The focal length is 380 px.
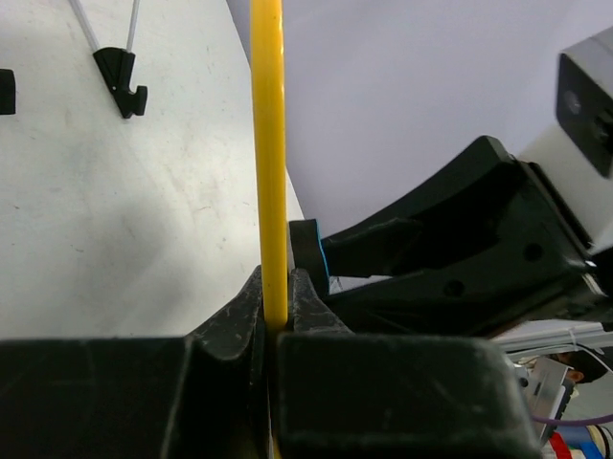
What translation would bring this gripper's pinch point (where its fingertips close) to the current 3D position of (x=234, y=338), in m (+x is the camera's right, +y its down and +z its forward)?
(-0.008, 0.006, -0.070)

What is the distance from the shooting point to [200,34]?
2.037 feet

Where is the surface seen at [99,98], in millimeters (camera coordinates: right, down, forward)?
(-204, -138, 379)

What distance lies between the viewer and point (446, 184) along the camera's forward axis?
182mm

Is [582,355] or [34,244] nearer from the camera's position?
[34,244]

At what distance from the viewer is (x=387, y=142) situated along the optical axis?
2.586 ft

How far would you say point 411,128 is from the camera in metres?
0.77

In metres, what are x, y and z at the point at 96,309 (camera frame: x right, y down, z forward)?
(-0.171, 0.064, 0.314)

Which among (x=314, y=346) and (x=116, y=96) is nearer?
(x=314, y=346)

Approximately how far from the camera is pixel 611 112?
128 mm

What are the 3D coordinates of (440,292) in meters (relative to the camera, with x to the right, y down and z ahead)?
(0.061, 0.025, 0.161)

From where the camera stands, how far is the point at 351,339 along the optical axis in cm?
3.5

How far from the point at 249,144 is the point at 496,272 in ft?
1.90

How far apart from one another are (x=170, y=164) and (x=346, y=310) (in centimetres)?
35.4

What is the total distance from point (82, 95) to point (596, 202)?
0.41 metres

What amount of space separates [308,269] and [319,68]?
2.372ft

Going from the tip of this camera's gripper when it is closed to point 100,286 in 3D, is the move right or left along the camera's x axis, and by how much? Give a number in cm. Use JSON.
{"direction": "left", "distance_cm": 16.7}

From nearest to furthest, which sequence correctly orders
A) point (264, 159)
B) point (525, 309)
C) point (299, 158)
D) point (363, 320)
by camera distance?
1. point (264, 159)
2. point (525, 309)
3. point (363, 320)
4. point (299, 158)

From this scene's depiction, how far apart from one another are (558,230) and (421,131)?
66.7cm

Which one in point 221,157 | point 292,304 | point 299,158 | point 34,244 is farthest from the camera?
point 299,158

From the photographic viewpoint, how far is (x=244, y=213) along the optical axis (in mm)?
593

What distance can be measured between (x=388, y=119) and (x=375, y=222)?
2.111 ft

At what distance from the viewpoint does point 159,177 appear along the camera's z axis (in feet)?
1.42

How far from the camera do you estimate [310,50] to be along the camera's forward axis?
783 mm

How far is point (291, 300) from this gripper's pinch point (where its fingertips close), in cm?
4.4

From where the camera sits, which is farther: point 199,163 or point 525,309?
point 199,163

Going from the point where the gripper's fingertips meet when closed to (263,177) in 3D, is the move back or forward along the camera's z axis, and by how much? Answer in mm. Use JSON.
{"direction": "back", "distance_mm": 71}
